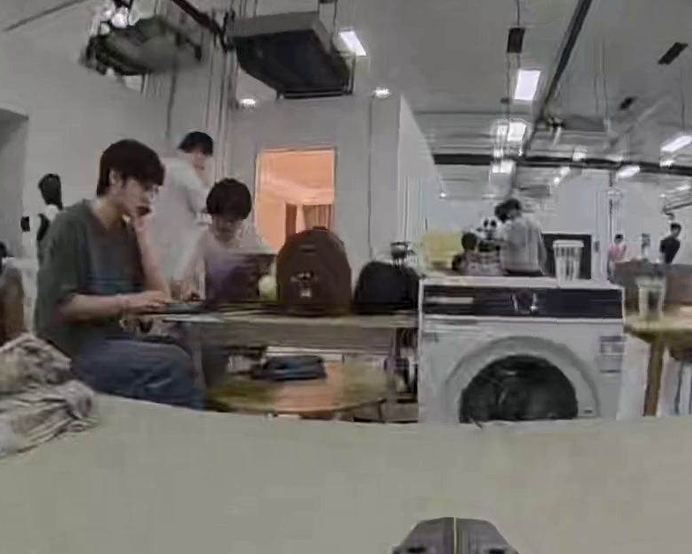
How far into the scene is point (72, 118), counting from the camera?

I'd say 196.6 inches.

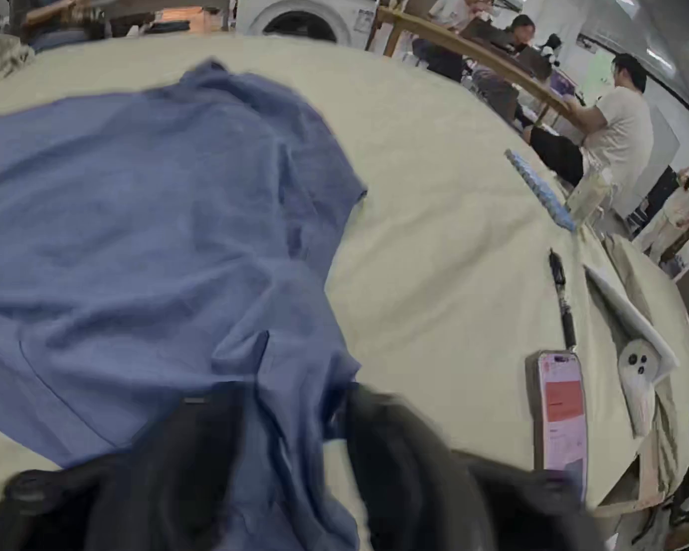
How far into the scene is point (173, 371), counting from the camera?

I'd say 4.3 inches.

